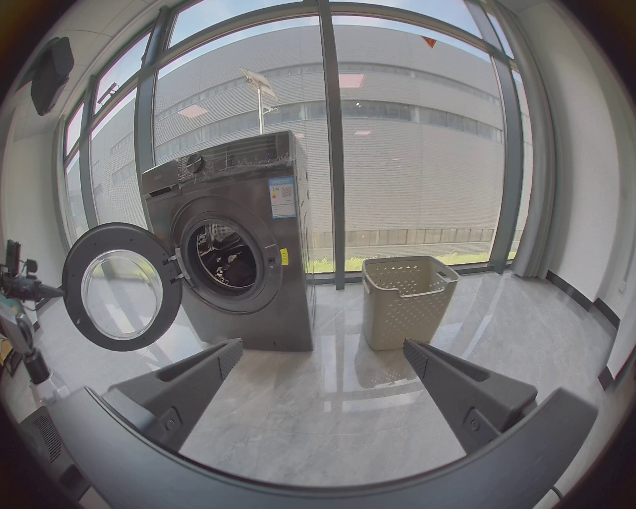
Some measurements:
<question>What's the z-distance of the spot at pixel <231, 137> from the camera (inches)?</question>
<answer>36.0 in</answer>
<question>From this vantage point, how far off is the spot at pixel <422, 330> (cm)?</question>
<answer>63.3 cm</answer>
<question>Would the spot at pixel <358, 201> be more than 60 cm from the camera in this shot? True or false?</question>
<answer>true</answer>
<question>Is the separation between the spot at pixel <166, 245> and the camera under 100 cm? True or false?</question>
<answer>true</answer>
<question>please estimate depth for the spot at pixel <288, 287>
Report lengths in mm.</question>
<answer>565 mm</answer>
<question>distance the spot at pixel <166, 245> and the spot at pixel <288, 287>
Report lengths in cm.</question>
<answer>49.9 cm</answer>
